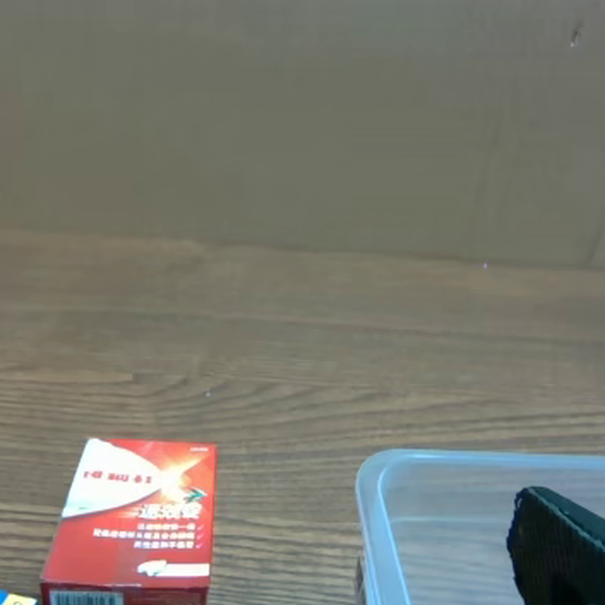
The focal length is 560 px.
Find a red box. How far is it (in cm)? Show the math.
Pixel: (129, 559)
Edges: (59, 526), (211, 533)
Size in pixels = sqrt((211 - 59)**2 + (533 - 526)**2) = 152 px
Real size ~ 7.0 cm
Depth = focal length * real size / size in pixels = 560 * 7.0 / 152 = 25.8 cm
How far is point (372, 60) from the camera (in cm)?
52.5
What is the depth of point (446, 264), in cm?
61.1
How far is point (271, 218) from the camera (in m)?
0.60
